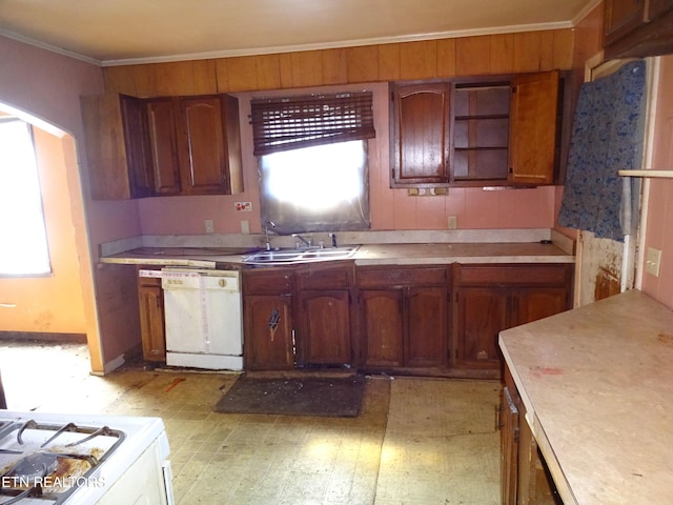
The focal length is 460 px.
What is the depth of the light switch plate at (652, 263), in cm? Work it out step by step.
Edge pixels: (654, 248), (651, 274)
Real span ≈ 11.6 cm
Apparent span = √((654 - 651)² + (274 - 248)²) = 26 px
Distance from the camera = focal length · real span / apparent span = 460 · 11.6 / 26 = 205.2 cm
